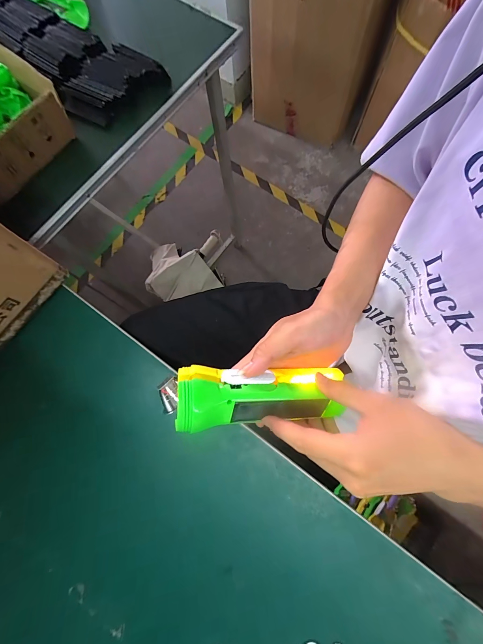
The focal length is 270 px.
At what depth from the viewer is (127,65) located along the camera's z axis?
20.03 inches

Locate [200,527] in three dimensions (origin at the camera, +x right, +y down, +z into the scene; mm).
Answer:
(-47, 245, 298)

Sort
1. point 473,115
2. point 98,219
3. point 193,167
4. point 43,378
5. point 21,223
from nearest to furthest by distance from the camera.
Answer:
point 473,115 → point 43,378 → point 21,223 → point 98,219 → point 193,167

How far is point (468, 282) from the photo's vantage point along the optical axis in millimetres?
199

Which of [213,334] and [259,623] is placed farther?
[213,334]

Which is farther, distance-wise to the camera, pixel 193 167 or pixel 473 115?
pixel 193 167

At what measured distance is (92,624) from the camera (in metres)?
0.263

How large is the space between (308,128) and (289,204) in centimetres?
34.7

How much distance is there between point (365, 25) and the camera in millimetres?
1007

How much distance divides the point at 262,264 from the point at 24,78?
885mm

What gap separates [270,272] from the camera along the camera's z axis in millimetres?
1233

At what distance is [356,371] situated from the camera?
36.8 cm

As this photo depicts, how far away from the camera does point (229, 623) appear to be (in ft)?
0.837

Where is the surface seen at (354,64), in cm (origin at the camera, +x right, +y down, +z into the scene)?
(44.9, -99.4, 112.9)

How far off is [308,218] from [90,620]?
1398mm

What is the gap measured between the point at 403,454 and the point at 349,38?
4.527 feet

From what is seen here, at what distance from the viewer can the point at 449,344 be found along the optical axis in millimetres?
227

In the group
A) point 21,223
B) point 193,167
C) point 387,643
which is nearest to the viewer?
point 387,643

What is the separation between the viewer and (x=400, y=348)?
0.926ft

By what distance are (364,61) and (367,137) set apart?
289 mm

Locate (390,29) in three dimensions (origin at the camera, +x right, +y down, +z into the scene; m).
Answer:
(0.566, -1.079, 1.083)

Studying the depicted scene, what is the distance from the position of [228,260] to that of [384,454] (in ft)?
3.592
